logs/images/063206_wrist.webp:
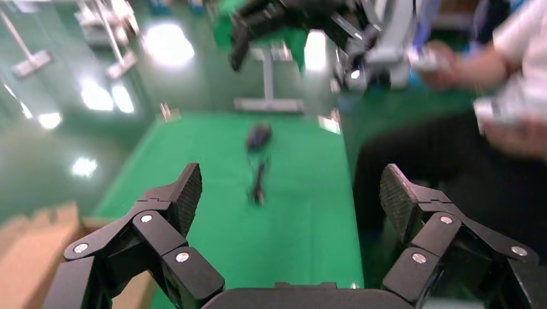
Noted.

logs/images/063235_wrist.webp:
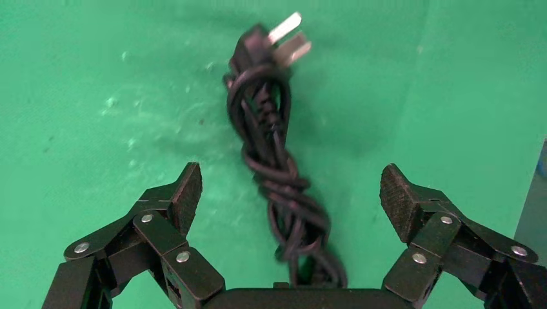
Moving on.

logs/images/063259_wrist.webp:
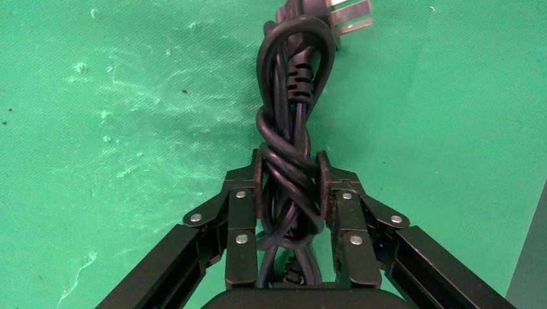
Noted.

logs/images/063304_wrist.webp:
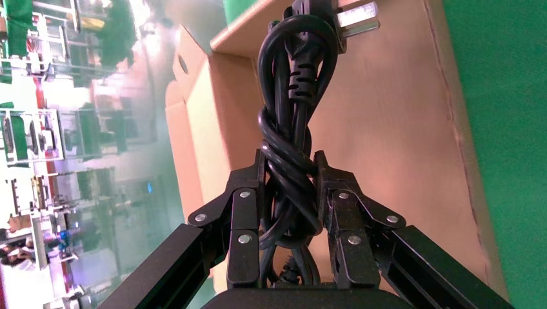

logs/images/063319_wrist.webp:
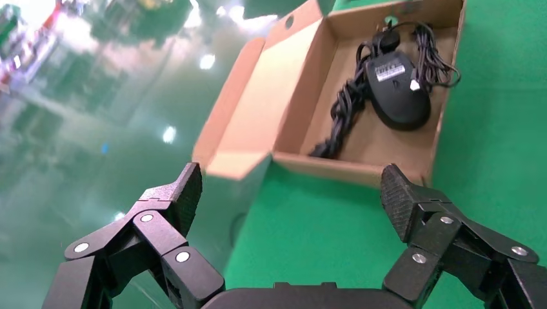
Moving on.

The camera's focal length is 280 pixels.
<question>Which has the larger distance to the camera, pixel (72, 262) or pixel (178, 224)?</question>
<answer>The farther one is pixel (178, 224).</answer>
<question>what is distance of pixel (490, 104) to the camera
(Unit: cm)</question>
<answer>27.6 centimetres or so.</answer>
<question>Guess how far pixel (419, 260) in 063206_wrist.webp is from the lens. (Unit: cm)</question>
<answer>Looks like 8.4 centimetres.</answer>
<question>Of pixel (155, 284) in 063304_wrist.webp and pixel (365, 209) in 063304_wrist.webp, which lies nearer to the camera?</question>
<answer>Pixel (155, 284) in 063304_wrist.webp, it seems.</answer>
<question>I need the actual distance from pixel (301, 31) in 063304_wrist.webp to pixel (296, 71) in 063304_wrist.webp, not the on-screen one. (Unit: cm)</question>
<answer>Approximately 1.9 centimetres.</answer>
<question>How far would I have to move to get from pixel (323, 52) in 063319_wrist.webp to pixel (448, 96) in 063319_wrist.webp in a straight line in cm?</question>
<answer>The distance is about 17.1 centimetres.</answer>
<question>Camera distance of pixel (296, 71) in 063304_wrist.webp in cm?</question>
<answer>I'd estimate 14.3 centimetres.</answer>
